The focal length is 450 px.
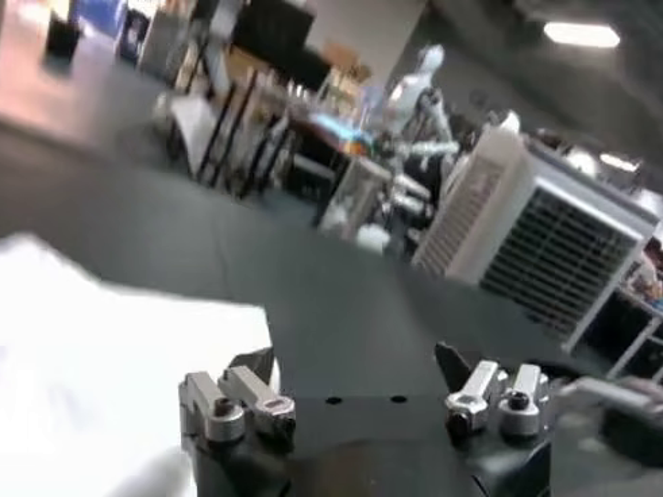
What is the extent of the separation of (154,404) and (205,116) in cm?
333.0

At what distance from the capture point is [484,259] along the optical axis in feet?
4.603

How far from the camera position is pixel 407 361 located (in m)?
0.474

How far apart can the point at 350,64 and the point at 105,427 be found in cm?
726.1

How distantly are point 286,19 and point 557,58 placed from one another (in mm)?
6119

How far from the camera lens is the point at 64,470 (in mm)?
212

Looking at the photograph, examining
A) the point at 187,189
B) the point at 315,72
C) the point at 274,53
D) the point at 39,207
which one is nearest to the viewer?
the point at 39,207

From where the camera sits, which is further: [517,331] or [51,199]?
[517,331]

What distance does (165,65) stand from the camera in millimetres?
5563

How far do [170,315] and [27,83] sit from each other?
372.8 centimetres

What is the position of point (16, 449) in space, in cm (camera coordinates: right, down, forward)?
(-14.9, 9.5, 21.0)

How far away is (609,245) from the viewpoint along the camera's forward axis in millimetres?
1445

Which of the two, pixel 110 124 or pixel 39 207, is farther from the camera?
pixel 110 124

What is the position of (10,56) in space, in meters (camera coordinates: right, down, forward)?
(-2.547, -1.523, 3.538)

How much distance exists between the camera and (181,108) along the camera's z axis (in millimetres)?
3105

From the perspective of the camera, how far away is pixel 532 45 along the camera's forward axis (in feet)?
22.060

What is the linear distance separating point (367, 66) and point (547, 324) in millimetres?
6235

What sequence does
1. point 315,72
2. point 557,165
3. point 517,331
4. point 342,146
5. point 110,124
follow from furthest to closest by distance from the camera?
point 315,72 → point 110,124 → point 342,146 → point 557,165 → point 517,331

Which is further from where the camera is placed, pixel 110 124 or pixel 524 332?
pixel 110 124

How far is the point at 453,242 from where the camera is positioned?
1537 mm

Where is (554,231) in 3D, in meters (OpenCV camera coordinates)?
(0.711, -0.054, 1.396)

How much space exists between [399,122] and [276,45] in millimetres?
1085

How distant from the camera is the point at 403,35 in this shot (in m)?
6.863
